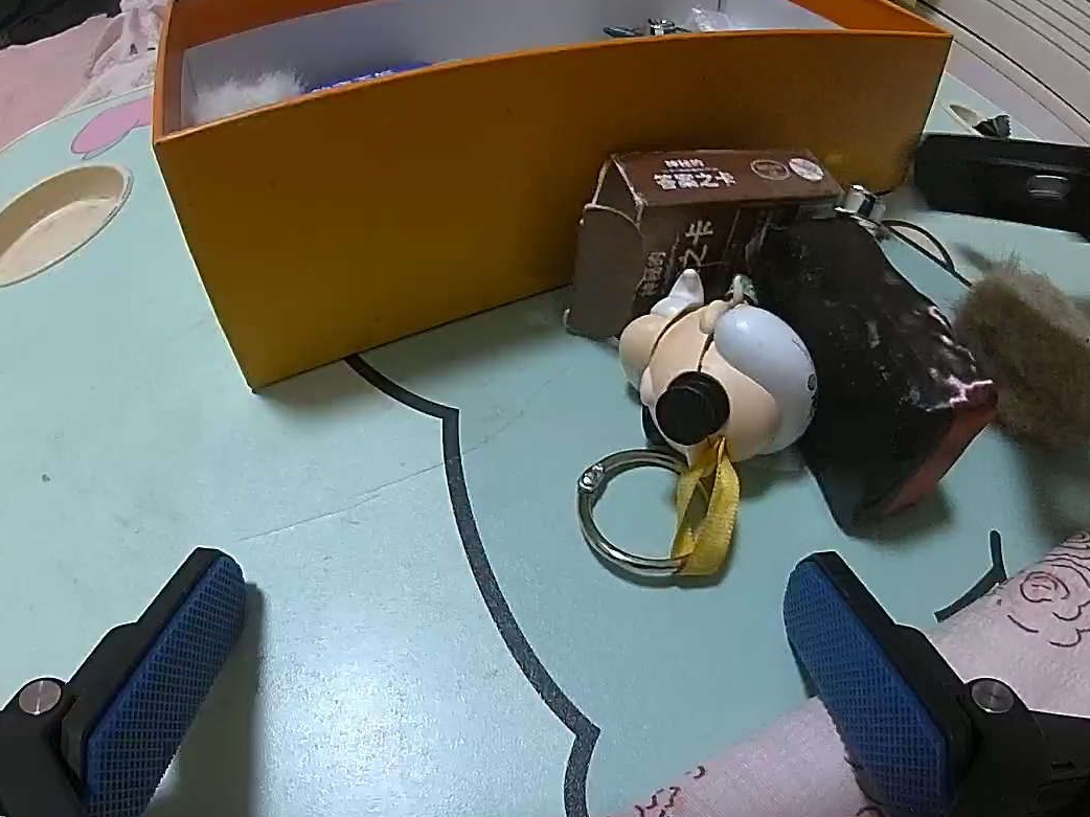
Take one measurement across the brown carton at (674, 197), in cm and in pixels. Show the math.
Physical size: about 3.2 cm
Endpoints: (651, 151), (713, 275)
Size in the image = sqrt((713 - 651)^2 + (275 - 151)^2) = 139 px
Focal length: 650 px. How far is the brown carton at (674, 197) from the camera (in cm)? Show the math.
Depth = focal length * physical size / size in the image = 650 * 3.2 / 139 = 15.0 cm
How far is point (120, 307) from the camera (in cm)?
17.1
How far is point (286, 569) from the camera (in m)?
0.122
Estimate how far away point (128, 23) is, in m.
0.641
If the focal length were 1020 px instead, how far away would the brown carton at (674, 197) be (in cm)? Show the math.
Depth = focal length * physical size / size in the image = 1020 * 3.2 / 139 = 23.5 cm
